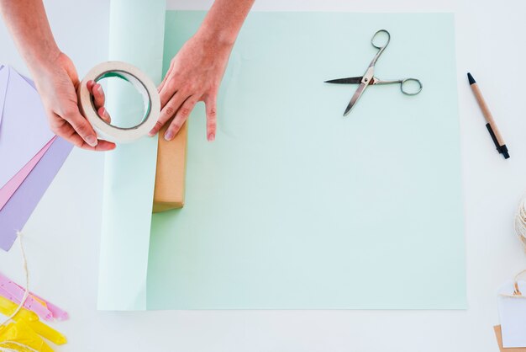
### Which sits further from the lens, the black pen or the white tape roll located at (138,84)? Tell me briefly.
Looks like the black pen.

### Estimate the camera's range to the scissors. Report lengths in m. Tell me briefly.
Looks like 1.3 metres.

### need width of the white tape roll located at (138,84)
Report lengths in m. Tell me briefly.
About 0.1 metres, judging by the image.

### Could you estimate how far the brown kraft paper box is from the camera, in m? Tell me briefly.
Somewhere near 1.2 metres.

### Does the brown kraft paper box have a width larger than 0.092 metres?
No.

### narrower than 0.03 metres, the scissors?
No.

